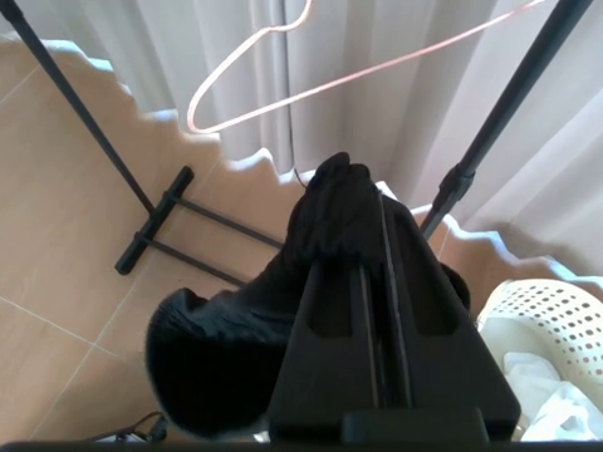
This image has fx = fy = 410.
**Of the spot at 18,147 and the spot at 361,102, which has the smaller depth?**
spot at 361,102

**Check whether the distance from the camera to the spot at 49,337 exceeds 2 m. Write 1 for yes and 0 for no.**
0

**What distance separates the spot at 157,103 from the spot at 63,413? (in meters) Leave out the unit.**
1.00

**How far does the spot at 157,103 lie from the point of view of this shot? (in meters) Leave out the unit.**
1.48

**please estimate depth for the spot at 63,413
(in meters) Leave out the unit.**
1.12

